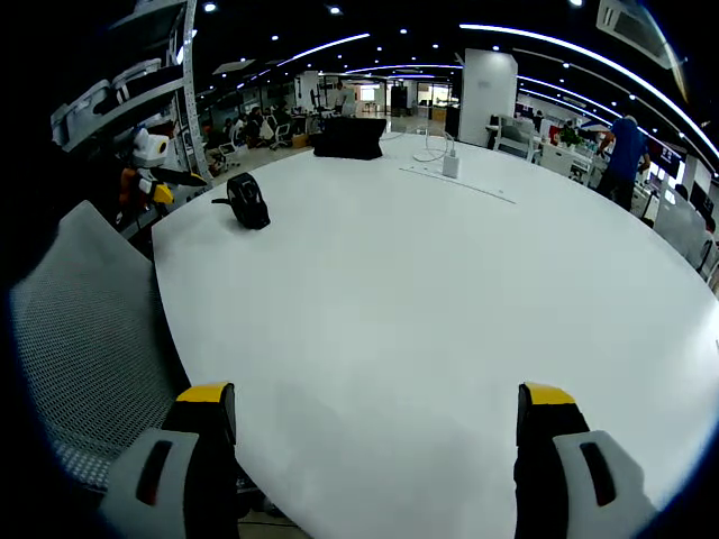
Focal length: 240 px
Query: From where this photo was taken, how far away is the tape measure at pixel x=247, y=202?
[a] 56.7 centimeters
[b] 33.4 centimeters
Result: [b]
Query: Judging by depth only, is the spot at x=524, y=243 nearer to the viewer than the spot at x=396, y=441?
[a] Yes
[b] No
Result: [b]
Query: Guess how far the spot at x=503, y=210 is from the lens.
[a] 39.4 centimeters
[b] 18.4 centimeters
Result: [a]
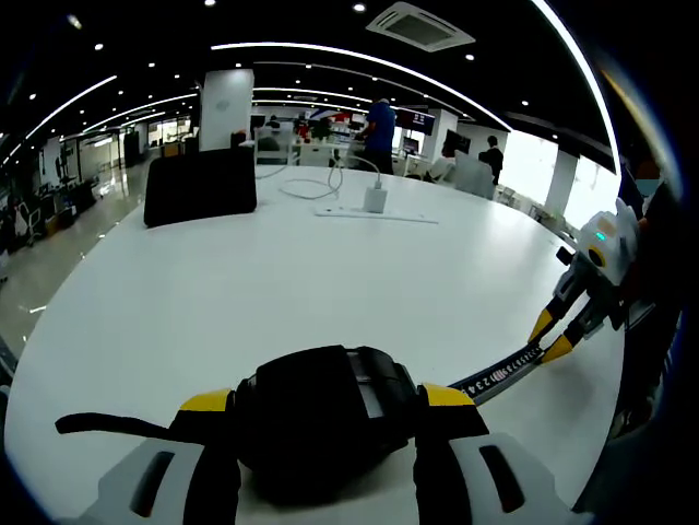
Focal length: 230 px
Query: From where this photo was taken, how far away is the tape measure at pixel x=327, y=420?
[a] 5.8 centimeters
[b] 9.0 centimeters
[c] 3.8 centimeters
Result: [a]
Query: Judging by depth only, is the spot at x=370, y=393 nearer to the viewer than the spot at x=410, y=318?
[a] No
[b] Yes
Result: [b]
Query: Guess how far the spot at x=342, y=191 is from the lens.
[a] 30.0 centimeters
[b] 59.0 centimeters
[c] 116.0 centimeters
[d] 228.0 centimeters
Result: [b]
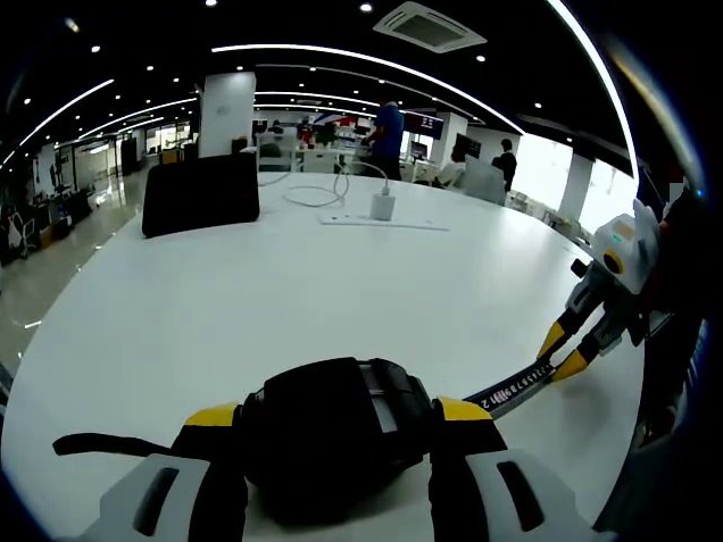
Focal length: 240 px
Query: From where this photo was taken, how far away is the spot at x=531, y=251?
[a] 40.7 centimeters
[b] 28.4 centimeters
[c] 58.3 centimeters
[d] 19.8 centimeters
Result: [c]
Query: Judging by depth only, is the spot at x=272, y=243 nearer to the viewer than the case at pixel x=337, y=436?
[a] No
[b] Yes
Result: [a]
Query: Guess how far the spot at x=235, y=102 is from the lens.
[a] 676.8 centimeters
[b] 358.9 centimeters
Result: [b]
